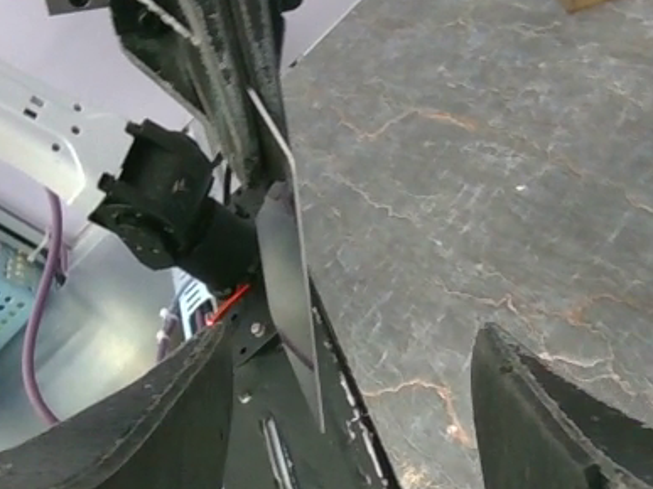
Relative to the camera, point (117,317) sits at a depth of 73.5 cm.
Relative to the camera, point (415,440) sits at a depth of 41.7 cm.
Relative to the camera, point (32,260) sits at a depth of 89.0 cm.
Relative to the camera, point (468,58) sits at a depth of 57.3 cm.
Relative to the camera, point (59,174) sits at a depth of 50.3 cm.
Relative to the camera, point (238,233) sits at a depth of 58.1 cm.
